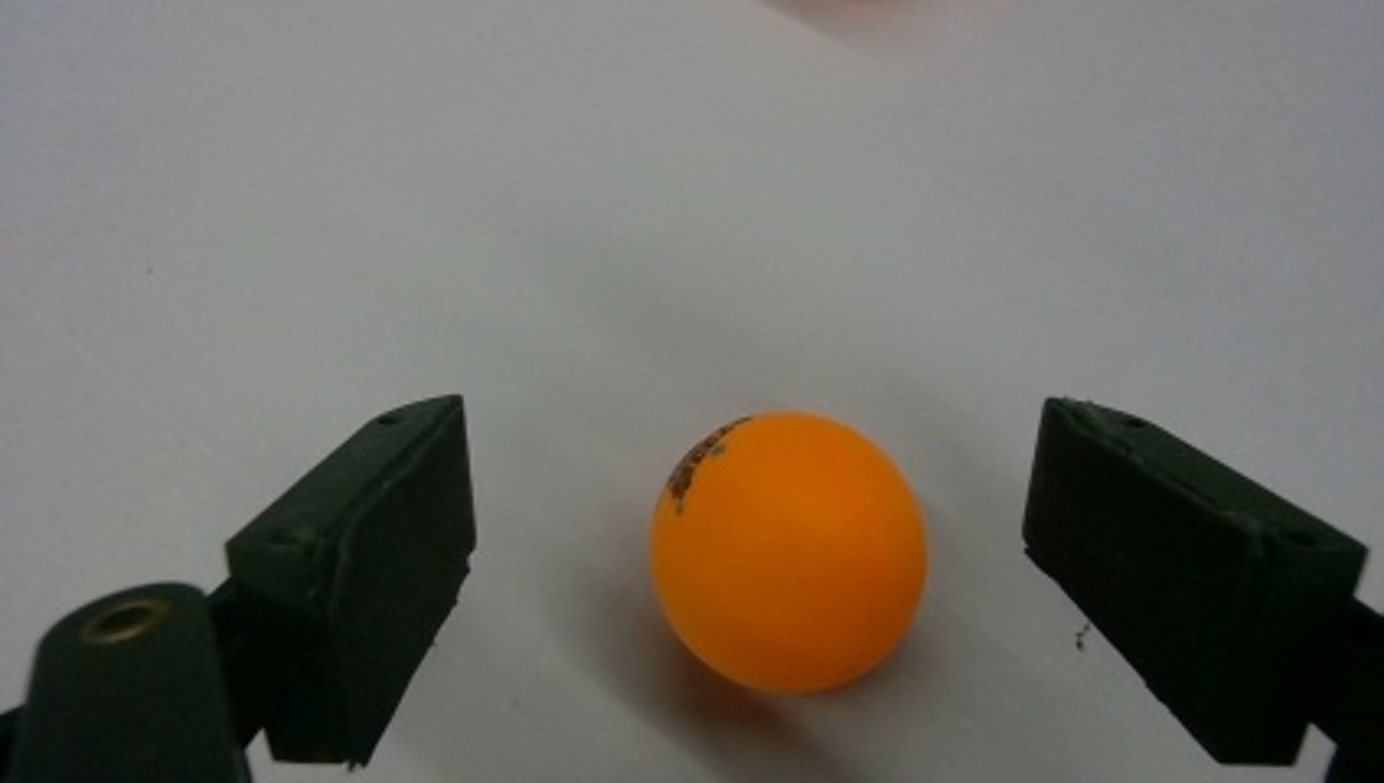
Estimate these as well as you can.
[request] The item at (785,549) — depth? In mm, please.
[reply] It's 89 millimetres away.
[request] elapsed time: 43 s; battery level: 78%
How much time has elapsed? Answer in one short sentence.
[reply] The elapsed time is 43 s.
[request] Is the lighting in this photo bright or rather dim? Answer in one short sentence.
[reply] The lighting is rather dim.
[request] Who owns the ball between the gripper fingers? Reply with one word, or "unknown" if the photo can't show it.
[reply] Unknown
[request] Not the length, the width: how wide is the item at (785,549)? In mm, please.
[reply] About 37 millimetres across.
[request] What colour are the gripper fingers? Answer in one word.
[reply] Black
